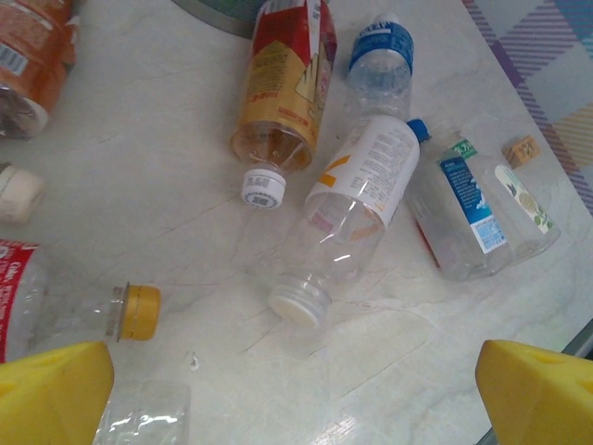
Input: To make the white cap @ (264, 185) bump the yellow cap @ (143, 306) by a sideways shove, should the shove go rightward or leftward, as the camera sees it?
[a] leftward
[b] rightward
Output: [a] leftward
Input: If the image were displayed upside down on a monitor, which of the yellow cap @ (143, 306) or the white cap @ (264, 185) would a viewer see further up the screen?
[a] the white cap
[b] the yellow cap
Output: [b] the yellow cap
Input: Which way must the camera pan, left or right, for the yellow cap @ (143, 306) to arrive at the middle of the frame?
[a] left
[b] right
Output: [a] left
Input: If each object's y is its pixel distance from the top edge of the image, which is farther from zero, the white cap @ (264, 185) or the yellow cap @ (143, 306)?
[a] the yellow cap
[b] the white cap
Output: [a] the yellow cap
